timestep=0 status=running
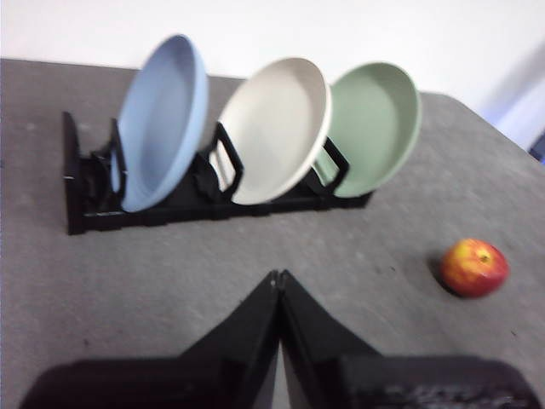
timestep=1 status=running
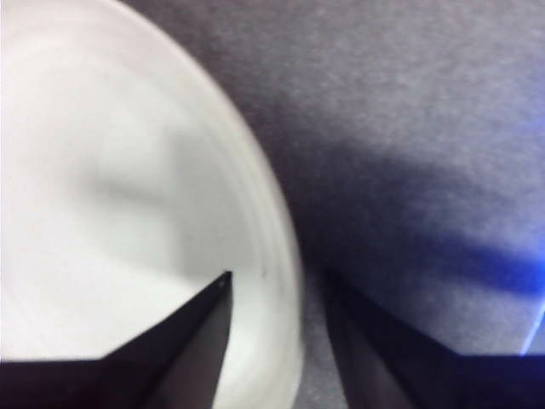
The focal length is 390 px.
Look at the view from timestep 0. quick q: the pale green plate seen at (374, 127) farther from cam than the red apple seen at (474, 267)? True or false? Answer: true
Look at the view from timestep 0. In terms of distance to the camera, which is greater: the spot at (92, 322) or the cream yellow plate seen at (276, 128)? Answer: cream yellow plate seen at (276, 128)
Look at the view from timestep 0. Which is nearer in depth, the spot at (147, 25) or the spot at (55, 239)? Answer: spot at (55, 239)
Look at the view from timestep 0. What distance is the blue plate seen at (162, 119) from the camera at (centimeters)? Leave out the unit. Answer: 46
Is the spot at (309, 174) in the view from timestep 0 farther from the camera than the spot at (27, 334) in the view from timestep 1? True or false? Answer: true
